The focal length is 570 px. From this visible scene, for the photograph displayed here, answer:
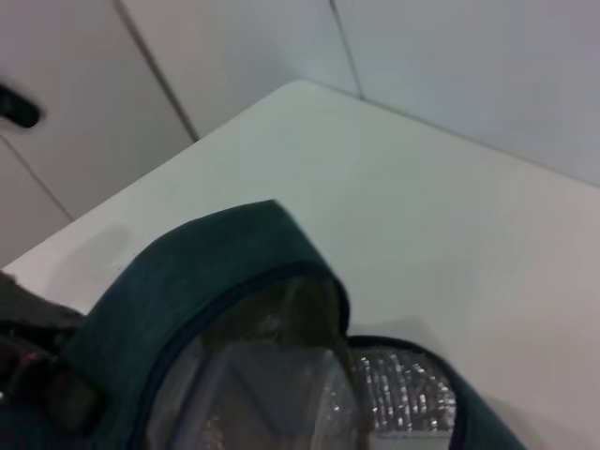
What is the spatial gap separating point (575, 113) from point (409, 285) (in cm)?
16.9

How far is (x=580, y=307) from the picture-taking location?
371 mm

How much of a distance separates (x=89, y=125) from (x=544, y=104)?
111.8cm

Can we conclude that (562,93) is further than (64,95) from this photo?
No

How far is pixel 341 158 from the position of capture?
0.58m

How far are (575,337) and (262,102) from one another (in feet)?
1.59

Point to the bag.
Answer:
(188,271)

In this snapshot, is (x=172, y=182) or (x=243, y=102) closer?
(x=172, y=182)

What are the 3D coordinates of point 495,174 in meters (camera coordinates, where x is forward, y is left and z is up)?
(0.487, -0.162, 0.044)

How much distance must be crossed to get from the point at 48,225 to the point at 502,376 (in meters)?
1.28

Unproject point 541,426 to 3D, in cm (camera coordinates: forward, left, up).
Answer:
(32.3, -13.3, -11.3)

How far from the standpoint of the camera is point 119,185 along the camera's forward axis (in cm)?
141.6

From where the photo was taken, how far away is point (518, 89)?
1.415 feet

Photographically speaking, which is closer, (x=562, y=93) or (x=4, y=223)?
(x=562, y=93)

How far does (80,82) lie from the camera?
4.091 feet

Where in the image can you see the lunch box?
(253, 376)

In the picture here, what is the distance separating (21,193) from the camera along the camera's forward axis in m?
1.32

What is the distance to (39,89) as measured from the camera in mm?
1220

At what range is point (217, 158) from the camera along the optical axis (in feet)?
2.18
